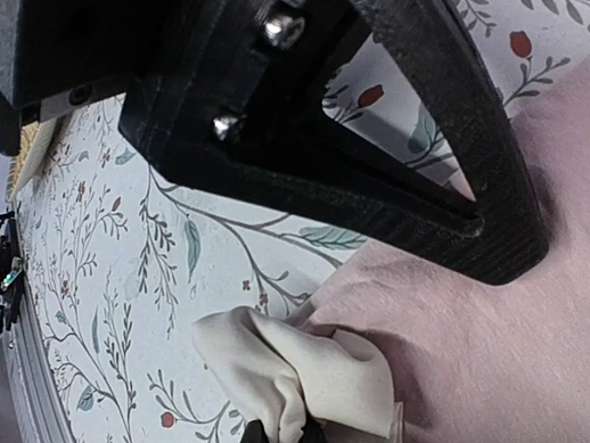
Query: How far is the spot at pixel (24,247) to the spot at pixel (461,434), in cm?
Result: ~48 centimetres.
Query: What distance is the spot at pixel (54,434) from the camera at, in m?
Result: ~0.23 metres.
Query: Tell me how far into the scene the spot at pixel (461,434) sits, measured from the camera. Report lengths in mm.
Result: ~71 millimetres.
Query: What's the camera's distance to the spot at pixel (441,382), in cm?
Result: ~8 centimetres.
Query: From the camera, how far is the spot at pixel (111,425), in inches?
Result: ~7 inches.
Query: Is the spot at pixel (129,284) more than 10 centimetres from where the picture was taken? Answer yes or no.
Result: Yes.
